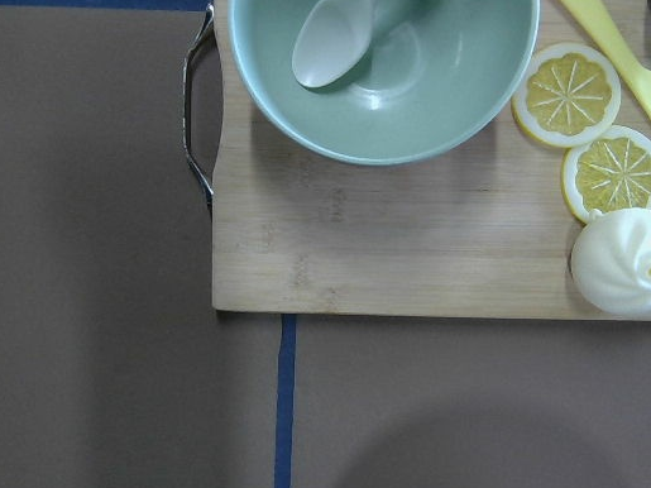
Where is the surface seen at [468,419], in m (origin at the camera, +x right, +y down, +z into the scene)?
(0.085, 0.104, 0.350)

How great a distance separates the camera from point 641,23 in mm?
325

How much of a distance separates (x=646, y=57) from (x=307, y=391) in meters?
0.274

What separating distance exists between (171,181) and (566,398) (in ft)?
0.875

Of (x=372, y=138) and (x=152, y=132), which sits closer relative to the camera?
(x=372, y=138)

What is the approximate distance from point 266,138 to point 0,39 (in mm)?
167

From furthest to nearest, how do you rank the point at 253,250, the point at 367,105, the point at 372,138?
the point at 253,250
the point at 367,105
the point at 372,138

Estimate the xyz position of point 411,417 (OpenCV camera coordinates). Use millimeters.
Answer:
(51, 104, 351)

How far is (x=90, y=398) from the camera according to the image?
1.160 ft

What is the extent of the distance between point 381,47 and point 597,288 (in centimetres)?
17.3

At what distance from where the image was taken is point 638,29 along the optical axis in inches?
12.80

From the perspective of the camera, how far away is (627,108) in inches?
12.90

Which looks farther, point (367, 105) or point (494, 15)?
point (367, 105)

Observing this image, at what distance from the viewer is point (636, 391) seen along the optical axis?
0.347 metres

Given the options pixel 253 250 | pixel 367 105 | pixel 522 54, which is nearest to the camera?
pixel 522 54

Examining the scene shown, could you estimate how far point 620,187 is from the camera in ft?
1.078

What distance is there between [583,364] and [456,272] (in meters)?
0.095

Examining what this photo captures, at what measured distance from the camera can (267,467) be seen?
0.355 meters

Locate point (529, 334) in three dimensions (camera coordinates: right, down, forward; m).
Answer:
(0.120, 0.053, 0.345)

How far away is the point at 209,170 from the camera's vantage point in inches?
13.46

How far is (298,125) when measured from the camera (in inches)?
10.87

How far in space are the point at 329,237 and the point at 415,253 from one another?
0.050 metres

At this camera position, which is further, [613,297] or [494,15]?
[613,297]
